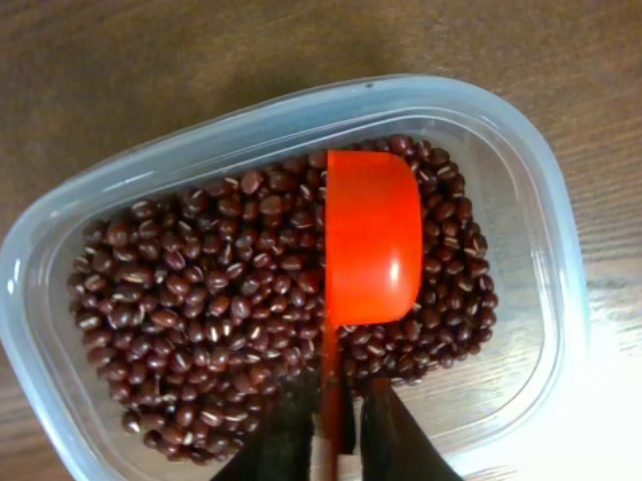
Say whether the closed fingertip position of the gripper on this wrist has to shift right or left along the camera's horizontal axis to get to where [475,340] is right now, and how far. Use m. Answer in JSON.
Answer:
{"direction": "right", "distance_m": 0.052}

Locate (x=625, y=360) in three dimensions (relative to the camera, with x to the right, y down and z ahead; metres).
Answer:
(0.144, 0.057, 0.196)

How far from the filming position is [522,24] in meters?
0.17

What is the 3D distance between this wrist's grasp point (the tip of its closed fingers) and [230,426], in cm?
7.3

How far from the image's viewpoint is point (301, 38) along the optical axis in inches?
6.83

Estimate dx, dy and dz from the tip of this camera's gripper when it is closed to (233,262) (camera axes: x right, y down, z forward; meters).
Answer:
(-0.033, -0.027, 0.051)

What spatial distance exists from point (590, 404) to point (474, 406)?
0.06 meters

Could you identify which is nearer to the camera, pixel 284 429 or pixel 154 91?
pixel 284 429

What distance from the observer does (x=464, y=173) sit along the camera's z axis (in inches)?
6.57

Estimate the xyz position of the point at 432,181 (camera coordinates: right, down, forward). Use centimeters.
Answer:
(4.0, -2.1, 15.3)

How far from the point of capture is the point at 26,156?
7.50 inches

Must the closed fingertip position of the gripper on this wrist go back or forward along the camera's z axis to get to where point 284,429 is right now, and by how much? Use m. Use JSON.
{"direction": "back", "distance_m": 0.023}

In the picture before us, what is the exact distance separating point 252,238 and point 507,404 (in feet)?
0.50

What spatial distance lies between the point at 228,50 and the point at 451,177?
0.10 m

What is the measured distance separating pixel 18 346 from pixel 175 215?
0.06m

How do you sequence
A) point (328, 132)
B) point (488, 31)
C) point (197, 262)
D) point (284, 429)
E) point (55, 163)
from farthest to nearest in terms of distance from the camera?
1. point (55, 163)
2. point (488, 31)
3. point (197, 262)
4. point (328, 132)
5. point (284, 429)

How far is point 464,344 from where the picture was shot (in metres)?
0.16

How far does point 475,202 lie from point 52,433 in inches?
6.46

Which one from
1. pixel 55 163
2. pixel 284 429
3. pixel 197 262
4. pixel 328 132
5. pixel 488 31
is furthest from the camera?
pixel 55 163

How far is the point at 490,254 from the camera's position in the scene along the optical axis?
18.7 centimetres

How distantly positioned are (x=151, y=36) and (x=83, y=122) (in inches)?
1.81

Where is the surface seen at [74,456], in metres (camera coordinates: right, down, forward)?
(-0.074, 0.065, 0.133)

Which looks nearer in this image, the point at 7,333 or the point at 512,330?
the point at 7,333

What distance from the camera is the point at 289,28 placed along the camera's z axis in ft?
0.57

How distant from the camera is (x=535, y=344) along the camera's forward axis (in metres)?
0.20

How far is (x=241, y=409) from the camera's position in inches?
5.94

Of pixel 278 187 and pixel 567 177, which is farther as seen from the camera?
pixel 567 177
